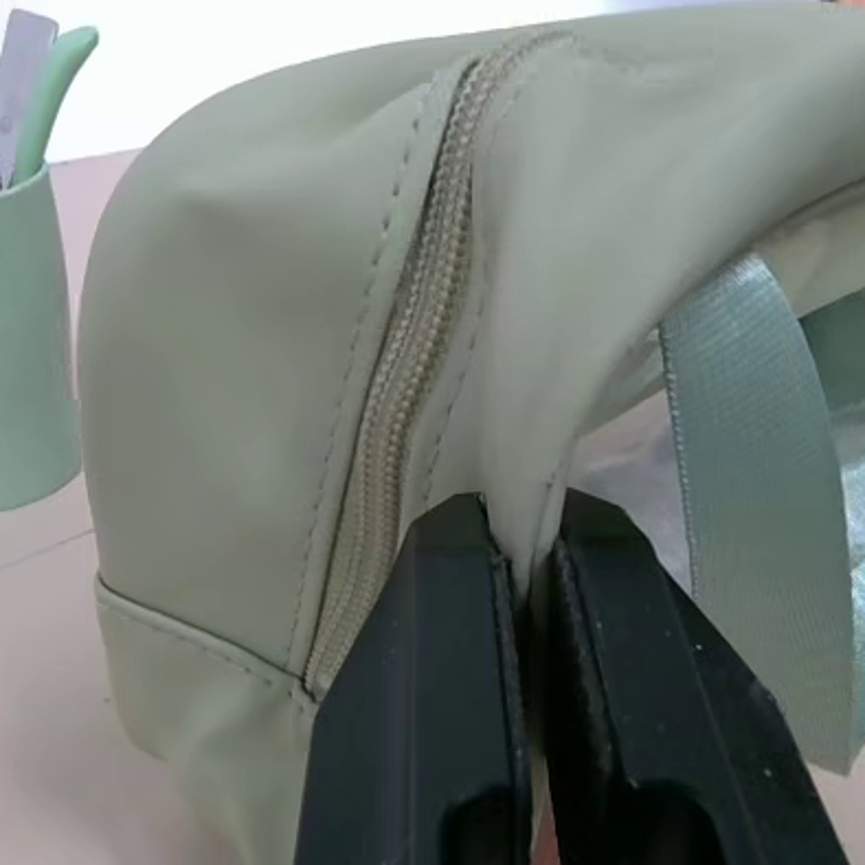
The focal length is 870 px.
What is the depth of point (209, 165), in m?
0.115
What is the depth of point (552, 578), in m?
0.079
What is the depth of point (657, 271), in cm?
8.5
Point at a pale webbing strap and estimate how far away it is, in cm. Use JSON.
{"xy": [776, 580], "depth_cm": 10.5}
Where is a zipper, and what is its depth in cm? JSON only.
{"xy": [429, 295], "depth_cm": 9.9}
